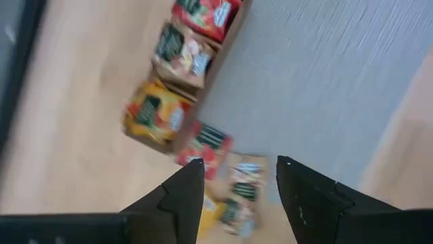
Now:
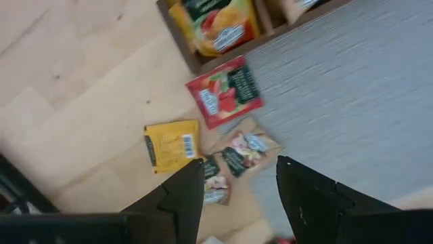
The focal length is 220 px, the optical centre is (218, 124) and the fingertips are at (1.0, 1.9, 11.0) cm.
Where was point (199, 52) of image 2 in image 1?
[164, 139]
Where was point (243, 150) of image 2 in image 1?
[244, 178]
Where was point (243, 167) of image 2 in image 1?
[252, 191]
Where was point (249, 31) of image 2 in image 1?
[186, 105]
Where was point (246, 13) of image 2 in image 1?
[176, 99]
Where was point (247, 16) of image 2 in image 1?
[178, 99]
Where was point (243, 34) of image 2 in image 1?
[183, 110]
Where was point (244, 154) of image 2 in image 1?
[247, 181]
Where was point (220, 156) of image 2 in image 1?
[231, 193]
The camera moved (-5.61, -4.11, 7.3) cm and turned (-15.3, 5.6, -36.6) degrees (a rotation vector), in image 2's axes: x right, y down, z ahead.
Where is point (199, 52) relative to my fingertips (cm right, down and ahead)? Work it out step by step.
In image 1: (164, 139)
Lens distortion: small
With the camera's turn undone = (164, 139) rotated by (15.3, -5.6, 36.6) degrees = (160, 38)
Parallax in x = 160 - 199 = -39 px
Pixels from centre = 160 - 218 = -58 px
Depth = (focal length * move right - pixels from centre * move ahead) / parallax = (220 * (-5.61) - (-58) * 7.3) / (-39) = (-1234.2 - (-423.4)) / (-39) = -810.8 / (-39) = 20.8 cm
Right of the camera = (x - centre x) * depth / focal length = (199 - 218) * 20.8 / 220 = -1.8 cm
Down from the camera = (y - centre y) * depth / focal length = (52 - 124) * 20.8 / 220 = -6.8 cm
From the fingertips = (right, down, depth) - fingertips = (-1.8, -6.8, 20.8) - (1.0, 1.9, 11.0) = (-2.8, -8.7, 9.8) cm
Between the fingers? no
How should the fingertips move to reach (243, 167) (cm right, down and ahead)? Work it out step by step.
In image 1: (252, 191)
Lens distortion: small
With the camera's turn undone = (252, 191) rotated by (15.3, -5.6, 36.6) degrees = (204, 134)
Parallax in x = 204 - 243 = -39 px
Pixels from centre = 204 - 218 = -14 px
Depth = (focal length * move right - pixels from centre * move ahead) / parallax = (220 * (-5.61) - (-14) * 7.3) / (-39) = (-1234.2 - (-102.2)) / (-39) = -1132 / (-39) = 29.0 cm
Right of the camera = (x - centre x) * depth / focal length = (243 - 218) * 29.0 / 220 = 3.3 cm
Down from the camera = (y - centre y) * depth / focal length = (167 - 124) * 29.0 / 220 = 5.7 cm
From the fingertips = (right, down, depth) - fingertips = (3.3, 5.7, 29.0) - (1.0, 1.9, 11.0) = (2.3, 3.8, 18.0) cm
Between the fingers? no
